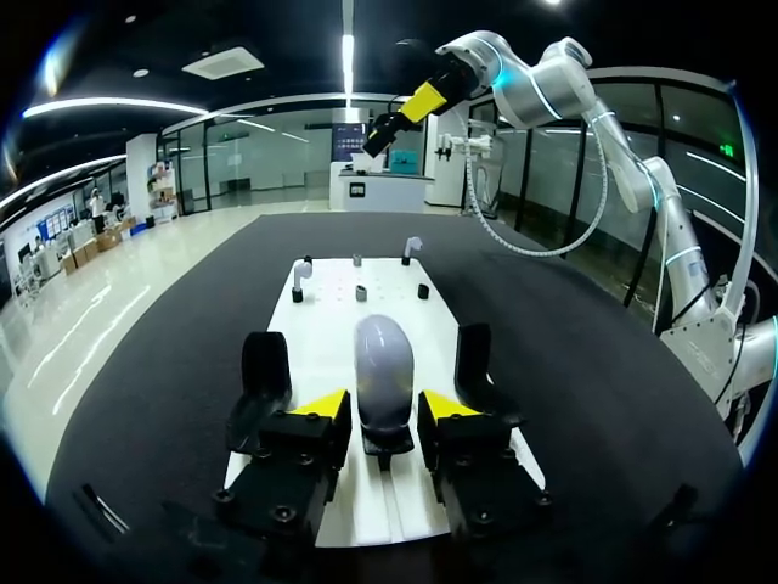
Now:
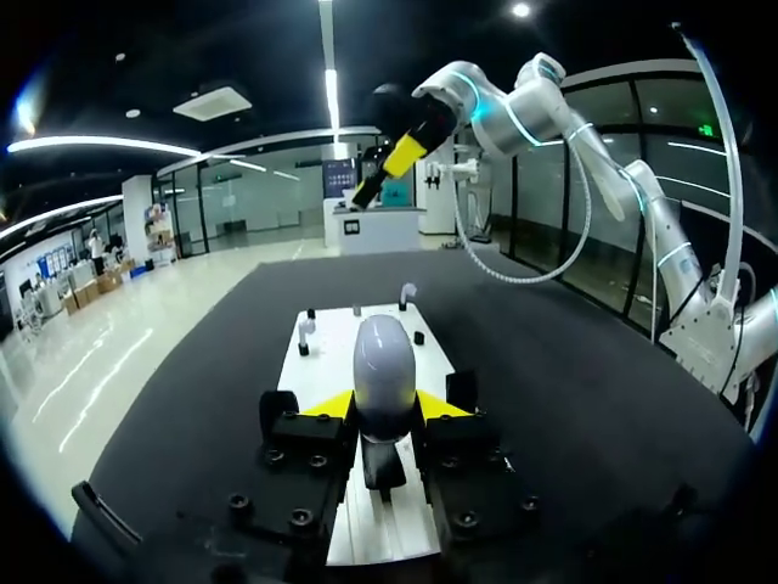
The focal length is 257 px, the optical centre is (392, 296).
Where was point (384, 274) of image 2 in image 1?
[388, 231]
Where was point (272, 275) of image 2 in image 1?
[272, 226]
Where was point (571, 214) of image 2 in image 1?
[581, 203]
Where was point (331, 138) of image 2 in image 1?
[343, 101]
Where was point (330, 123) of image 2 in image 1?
[343, 87]
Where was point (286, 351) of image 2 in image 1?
[279, 295]
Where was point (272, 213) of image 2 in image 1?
[278, 173]
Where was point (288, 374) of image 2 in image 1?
[279, 318]
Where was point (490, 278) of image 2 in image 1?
[498, 245]
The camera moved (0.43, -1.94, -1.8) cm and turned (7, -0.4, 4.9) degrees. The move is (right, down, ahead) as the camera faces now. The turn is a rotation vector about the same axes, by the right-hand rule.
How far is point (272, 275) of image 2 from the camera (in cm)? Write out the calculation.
Match in image 1: (272, 226)
Lens distortion: too large to triangulate
Depth: about 53.9 cm
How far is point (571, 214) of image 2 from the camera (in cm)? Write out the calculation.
Match in image 1: (581, 203)
Lens distortion: too large to triangulate
Depth: about 220.7 cm
